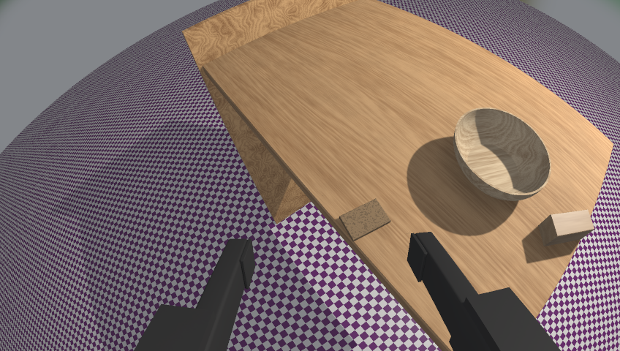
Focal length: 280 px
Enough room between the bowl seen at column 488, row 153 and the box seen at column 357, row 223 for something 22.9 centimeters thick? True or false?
False.
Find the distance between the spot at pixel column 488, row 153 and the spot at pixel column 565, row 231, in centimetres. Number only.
17.8
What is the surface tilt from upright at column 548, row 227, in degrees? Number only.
0
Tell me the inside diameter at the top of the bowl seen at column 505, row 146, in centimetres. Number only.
15.8
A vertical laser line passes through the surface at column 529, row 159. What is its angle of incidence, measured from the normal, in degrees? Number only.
49
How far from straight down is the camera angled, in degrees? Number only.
35
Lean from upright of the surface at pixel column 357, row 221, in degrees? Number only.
90
